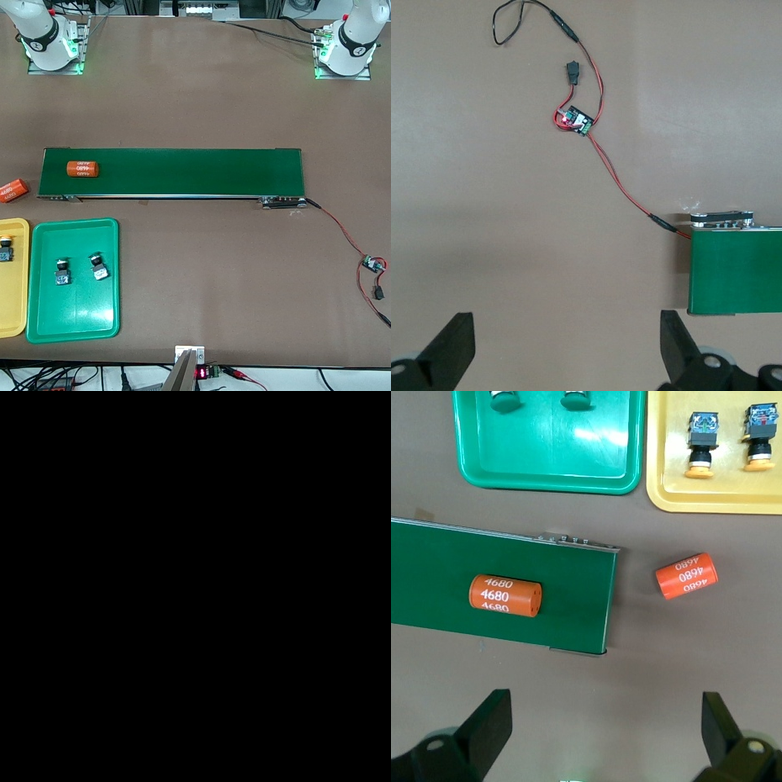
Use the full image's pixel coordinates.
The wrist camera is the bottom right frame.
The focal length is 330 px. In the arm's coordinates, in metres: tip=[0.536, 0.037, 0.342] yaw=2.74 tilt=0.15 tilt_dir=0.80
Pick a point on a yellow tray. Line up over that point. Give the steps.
Yellow tray: at (755, 495)
Spot straight below the gripper: (633, 563)
Gap right in the picture: about 0.175 m
Gap up in the picture: about 0.098 m
Picture right, in the arm's axes = (cos(yaw), sin(yaw)) = (cos(2.74), sin(2.74)) = (-0.920, 0.391)
Picture up, in the arm's axes = (-sin(yaw), cos(yaw)) = (-0.391, -0.920)
Move = gap right * picture right + gap up * picture up = 0.175 * (-0.920, 0.391) + 0.098 * (-0.391, -0.920) = (-0.199, -0.022) m
Target = tip + move = (0.536, 0.037) + (-0.199, -0.022) = (0.337, 0.015) m
Distance to move = sqrt((-0.199)^2 + (-0.022)^2) = 0.200 m
Lined up before the move (within 0.02 m)? 0.200 >= 0.02, so no
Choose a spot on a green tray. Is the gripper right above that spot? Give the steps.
Green tray: at (546, 471)
Spot straight below the gripper: (633, 563)
Gap right in the picture: about -0.123 m
Gap up in the picture: about 0.136 m
Picture right, in the arm's axes = (cos(yaw), sin(yaw)) = (cos(2.74), sin(2.74)) = (-0.920, 0.391)
Picture up, in the arm's axes = (-sin(yaw), cos(yaw)) = (-0.391, -0.920)
Move = gap right * picture right + gap up * picture up = -0.123 * (-0.920, 0.391) + 0.136 * (-0.391, -0.920) = (0.060, -0.173) m
Target = tip + move = (0.536, 0.037) + (0.060, -0.173) = (0.596, -0.136) m
Distance to move = sqrt(0.060^2 + (-0.173)^2) = 0.183 m
Lined up (within 0.02 m)? 0.183 >= 0.02, so no
